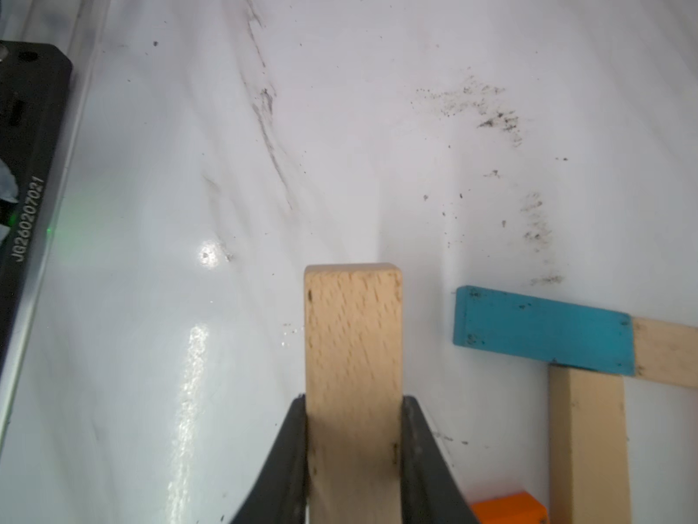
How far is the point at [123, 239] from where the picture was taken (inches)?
It's roughly 6.3 inches from the lens.
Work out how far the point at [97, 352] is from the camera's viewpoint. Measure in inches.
Around 5.8 inches.
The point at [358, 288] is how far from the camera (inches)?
Its depth is about 3.2 inches.
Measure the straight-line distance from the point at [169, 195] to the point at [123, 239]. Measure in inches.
Estimated: 1.3 inches.
